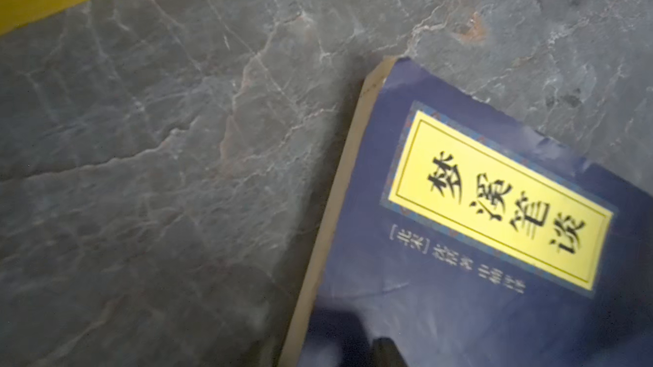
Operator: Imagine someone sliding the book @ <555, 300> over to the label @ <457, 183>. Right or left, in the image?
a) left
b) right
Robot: a
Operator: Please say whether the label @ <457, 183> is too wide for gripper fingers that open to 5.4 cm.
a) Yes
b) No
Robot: b
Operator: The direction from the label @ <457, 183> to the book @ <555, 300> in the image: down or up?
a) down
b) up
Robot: a
